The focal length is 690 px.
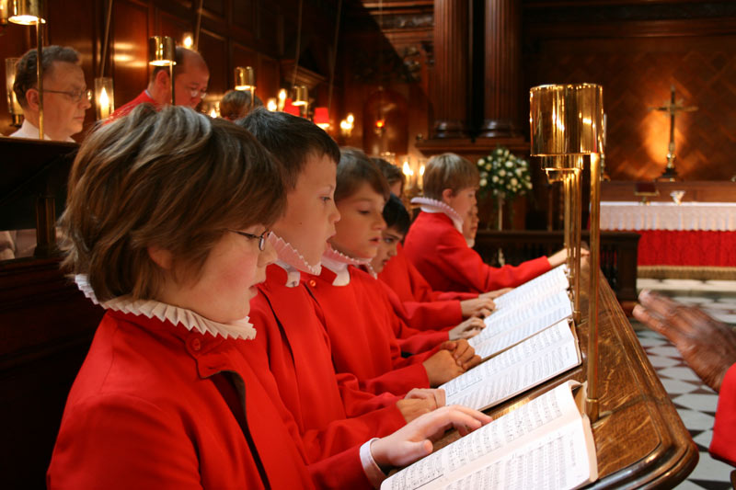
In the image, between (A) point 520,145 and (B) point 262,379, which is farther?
(A) point 520,145

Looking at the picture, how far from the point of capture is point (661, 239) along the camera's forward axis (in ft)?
27.6

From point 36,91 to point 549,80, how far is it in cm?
900

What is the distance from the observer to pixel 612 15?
10.3 metres

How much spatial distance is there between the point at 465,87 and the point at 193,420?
827 cm

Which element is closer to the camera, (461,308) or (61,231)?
(61,231)

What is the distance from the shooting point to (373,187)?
6.66ft

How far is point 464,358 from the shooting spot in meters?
1.88

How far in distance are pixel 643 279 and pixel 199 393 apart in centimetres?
850

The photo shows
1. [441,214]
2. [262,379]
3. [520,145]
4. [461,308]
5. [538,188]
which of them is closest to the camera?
[262,379]

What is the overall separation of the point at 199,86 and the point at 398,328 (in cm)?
197

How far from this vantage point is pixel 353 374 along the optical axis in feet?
5.93

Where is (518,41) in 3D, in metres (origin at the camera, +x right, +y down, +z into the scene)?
(1.89, -2.56, 8.66)

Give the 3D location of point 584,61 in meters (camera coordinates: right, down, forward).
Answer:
(3.32, -2.82, 10.53)

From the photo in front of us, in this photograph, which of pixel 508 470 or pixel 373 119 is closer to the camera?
pixel 508 470

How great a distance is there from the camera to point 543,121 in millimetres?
1310

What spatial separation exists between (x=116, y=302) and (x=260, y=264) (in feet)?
0.70

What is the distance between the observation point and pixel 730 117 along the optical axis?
10336 millimetres

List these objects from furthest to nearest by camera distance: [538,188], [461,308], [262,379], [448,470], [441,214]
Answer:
[538,188] > [441,214] > [461,308] > [262,379] > [448,470]

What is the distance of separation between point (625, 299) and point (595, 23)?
6262mm

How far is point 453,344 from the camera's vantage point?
196 cm

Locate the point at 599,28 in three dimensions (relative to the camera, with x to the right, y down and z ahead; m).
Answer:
(3.48, -3.25, 10.35)

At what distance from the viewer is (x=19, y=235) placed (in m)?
2.06
